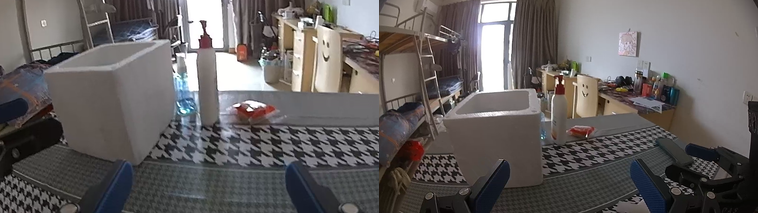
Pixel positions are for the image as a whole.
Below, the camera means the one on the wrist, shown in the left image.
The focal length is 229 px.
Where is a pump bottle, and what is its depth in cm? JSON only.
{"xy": [208, 86], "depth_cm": 40.7}
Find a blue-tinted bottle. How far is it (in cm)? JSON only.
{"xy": [183, 97], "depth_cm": 47.0}
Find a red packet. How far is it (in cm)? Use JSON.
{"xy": [251, 110], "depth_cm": 43.6}
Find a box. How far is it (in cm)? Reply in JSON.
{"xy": [114, 97], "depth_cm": 28.3}
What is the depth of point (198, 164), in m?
0.34
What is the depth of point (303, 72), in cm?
177.7
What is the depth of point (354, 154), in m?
0.32
